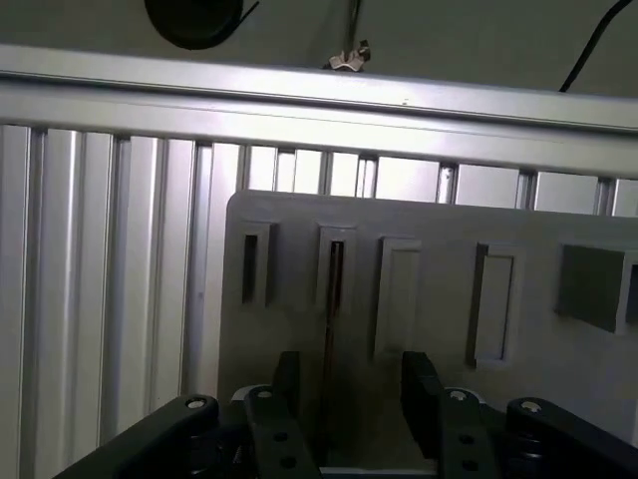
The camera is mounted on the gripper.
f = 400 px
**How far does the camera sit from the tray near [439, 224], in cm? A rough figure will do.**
18 cm.

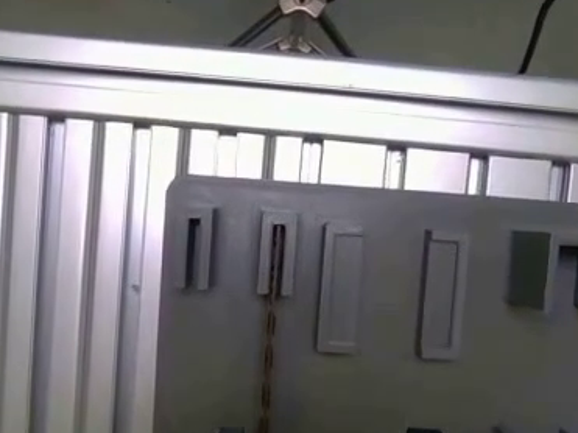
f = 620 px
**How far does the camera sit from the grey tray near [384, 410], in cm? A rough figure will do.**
28 cm.

